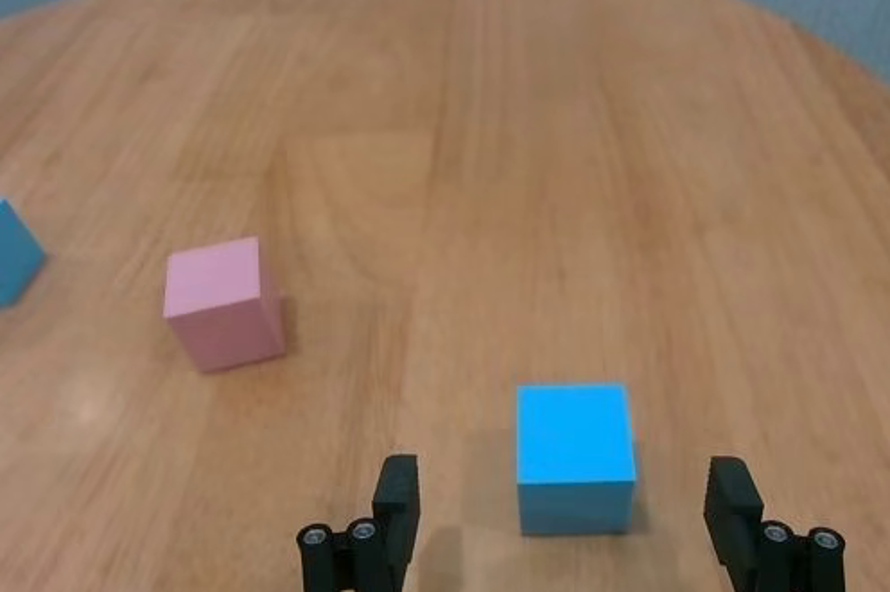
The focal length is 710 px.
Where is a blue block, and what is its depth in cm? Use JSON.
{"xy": [575, 427], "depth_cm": 18.6}
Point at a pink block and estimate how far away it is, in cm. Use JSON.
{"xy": [223, 302], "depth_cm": 22.3}
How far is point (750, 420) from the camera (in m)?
0.220
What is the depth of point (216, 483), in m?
0.212
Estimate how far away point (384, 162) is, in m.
0.322
